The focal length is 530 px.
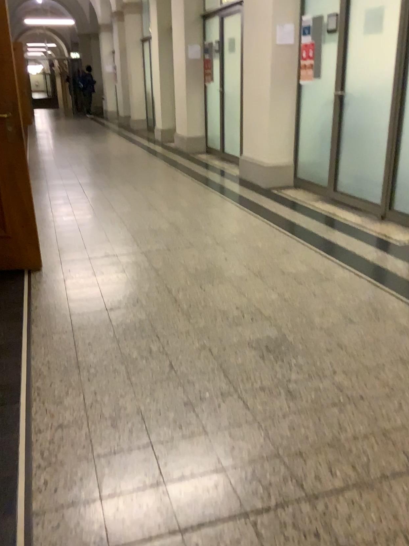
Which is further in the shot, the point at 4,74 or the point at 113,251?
the point at 113,251

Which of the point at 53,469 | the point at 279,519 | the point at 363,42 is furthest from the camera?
the point at 363,42

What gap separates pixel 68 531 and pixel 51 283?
2.09m

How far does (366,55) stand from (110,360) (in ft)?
13.0

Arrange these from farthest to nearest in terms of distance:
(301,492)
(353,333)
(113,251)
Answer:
(113,251)
(353,333)
(301,492)

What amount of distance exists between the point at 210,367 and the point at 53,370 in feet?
2.30

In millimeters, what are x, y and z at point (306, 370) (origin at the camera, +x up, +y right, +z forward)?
(-432, 454, 2331)

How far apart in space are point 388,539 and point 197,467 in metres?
0.61

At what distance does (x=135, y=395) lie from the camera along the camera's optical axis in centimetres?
215

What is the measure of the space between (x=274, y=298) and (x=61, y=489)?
70.2 inches

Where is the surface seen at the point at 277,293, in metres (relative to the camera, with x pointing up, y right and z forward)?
(-0.12, 0.44, 3.19)

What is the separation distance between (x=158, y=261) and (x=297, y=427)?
206 cm

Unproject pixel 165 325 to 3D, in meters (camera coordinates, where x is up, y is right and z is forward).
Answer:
(-0.28, -0.21, 2.77)

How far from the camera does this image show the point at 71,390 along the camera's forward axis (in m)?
2.20

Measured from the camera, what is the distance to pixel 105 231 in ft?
14.8

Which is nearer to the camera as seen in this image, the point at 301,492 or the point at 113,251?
the point at 301,492

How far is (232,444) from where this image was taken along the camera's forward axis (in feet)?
6.08

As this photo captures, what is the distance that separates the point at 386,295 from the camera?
3.12m

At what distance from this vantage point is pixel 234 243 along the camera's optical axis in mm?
4181

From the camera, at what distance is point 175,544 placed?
4.76 ft

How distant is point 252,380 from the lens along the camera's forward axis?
226 cm

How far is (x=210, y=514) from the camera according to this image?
155cm

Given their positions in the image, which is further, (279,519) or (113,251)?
(113,251)
